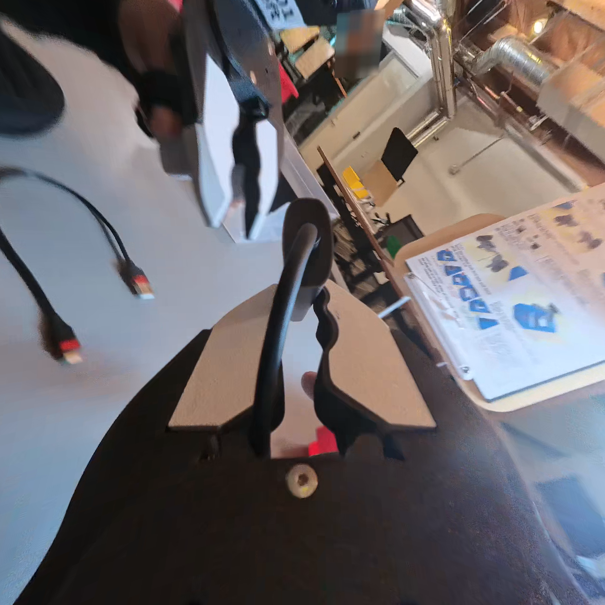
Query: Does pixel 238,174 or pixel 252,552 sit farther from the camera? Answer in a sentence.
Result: Out of pixel 238,174 and pixel 252,552, the one further from the camera is pixel 238,174.
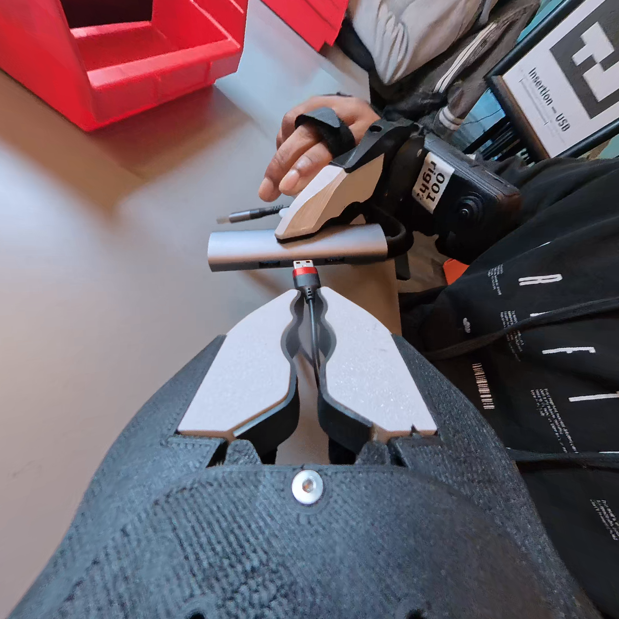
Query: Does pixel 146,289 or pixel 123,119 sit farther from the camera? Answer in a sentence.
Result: Out of pixel 146,289 and pixel 123,119, the one further from the camera is pixel 123,119.
